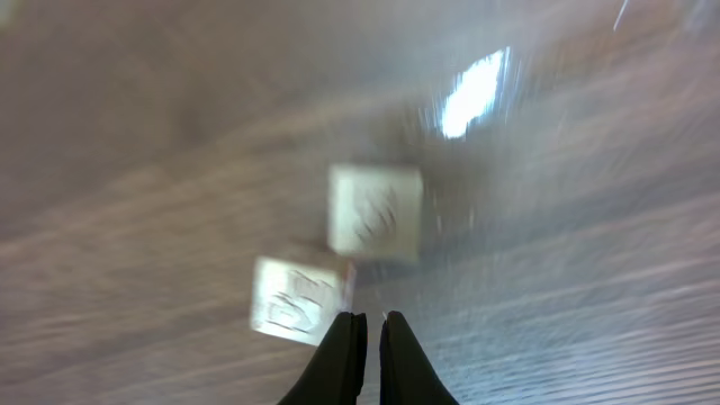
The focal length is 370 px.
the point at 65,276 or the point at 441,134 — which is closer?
the point at 441,134

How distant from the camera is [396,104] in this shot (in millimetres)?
152

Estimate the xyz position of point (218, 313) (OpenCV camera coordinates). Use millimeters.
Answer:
(-69, 54, 178)

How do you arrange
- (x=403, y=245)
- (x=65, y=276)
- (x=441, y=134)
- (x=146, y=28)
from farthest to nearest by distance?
1. (x=65, y=276)
2. (x=146, y=28)
3. (x=441, y=134)
4. (x=403, y=245)

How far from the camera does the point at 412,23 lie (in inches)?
5.83

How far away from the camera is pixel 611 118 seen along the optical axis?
138mm

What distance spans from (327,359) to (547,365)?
124mm

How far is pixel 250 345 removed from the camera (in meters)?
0.177

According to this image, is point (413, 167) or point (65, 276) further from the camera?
point (65, 276)

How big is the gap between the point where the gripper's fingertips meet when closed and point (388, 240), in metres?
0.040

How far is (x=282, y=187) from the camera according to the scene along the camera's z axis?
165 mm

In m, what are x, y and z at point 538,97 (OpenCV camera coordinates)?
(0.069, -0.041, 0.142)

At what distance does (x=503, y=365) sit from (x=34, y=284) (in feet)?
0.802

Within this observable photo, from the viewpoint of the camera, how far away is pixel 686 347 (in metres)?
0.141

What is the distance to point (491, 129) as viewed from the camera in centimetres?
14.6

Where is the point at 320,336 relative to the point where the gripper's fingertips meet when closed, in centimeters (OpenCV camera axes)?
(-1.4, 1.6, 4.0)

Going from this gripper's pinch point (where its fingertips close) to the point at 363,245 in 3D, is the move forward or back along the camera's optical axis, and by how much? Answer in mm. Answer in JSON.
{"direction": "forward", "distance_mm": 34}

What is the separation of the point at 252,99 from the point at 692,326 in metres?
0.201

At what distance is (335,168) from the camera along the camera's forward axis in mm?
159

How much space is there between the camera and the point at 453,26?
0.475 feet

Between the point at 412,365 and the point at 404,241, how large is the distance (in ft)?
0.208

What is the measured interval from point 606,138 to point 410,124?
7.5 centimetres

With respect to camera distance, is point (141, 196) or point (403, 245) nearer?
point (403, 245)

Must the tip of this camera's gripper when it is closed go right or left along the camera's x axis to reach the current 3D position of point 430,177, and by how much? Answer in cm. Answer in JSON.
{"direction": "right", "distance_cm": 3.0}

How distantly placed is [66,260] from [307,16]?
0.580 ft

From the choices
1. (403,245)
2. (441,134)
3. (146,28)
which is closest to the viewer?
(403,245)

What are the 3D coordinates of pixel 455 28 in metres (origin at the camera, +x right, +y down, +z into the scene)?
(0.037, -0.070, 0.145)
